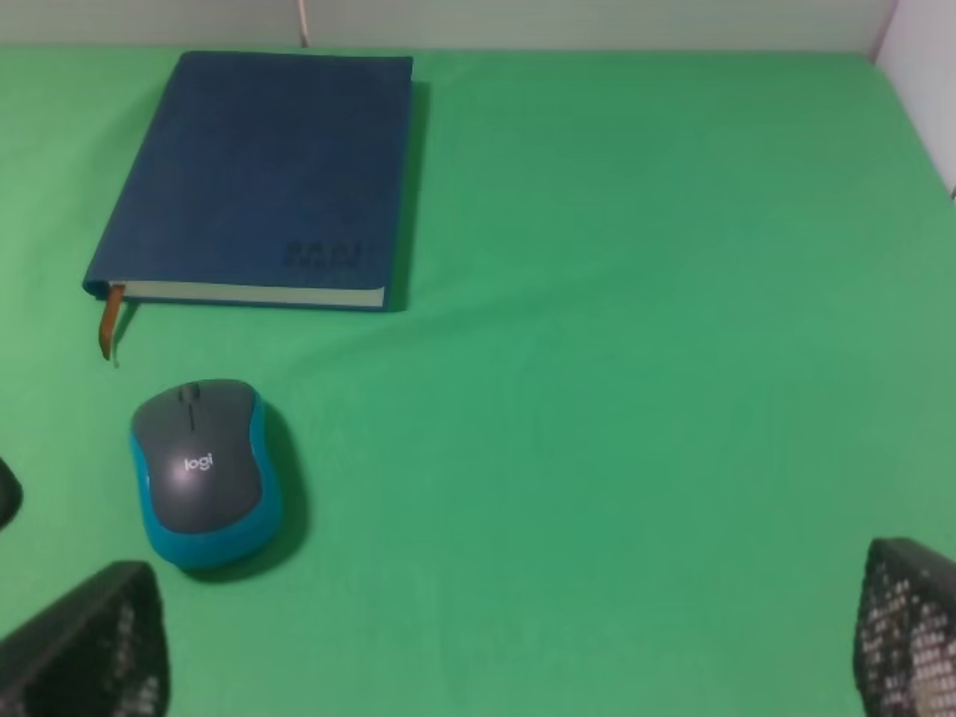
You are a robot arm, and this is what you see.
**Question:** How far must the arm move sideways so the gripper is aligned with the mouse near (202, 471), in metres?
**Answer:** left 0.109 m

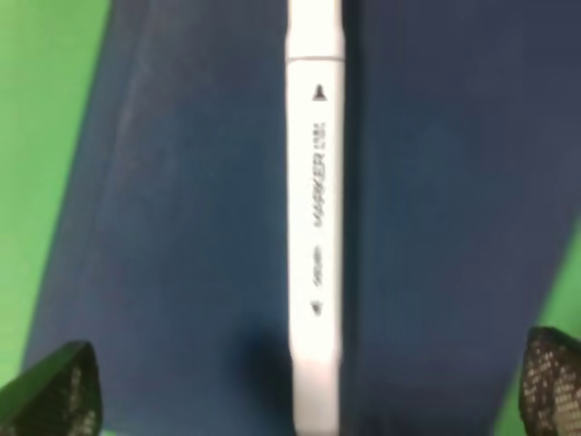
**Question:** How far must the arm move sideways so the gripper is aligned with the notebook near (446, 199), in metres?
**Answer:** right 0.050 m

